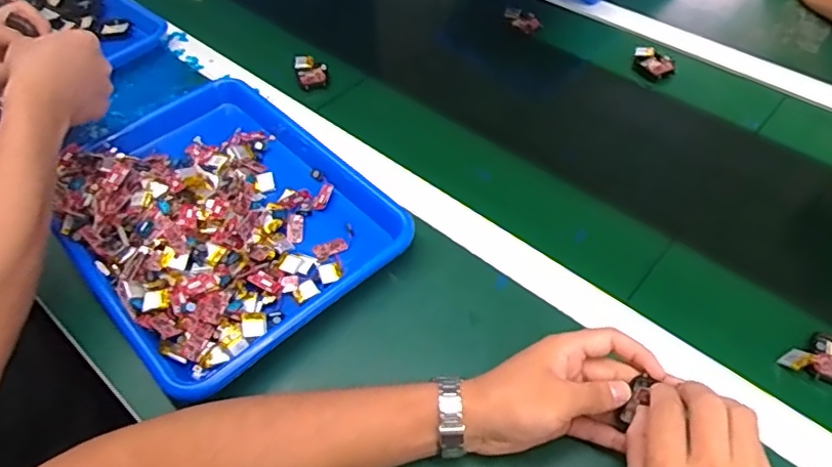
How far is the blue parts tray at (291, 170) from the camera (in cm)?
56.9
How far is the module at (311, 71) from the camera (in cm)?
73.6
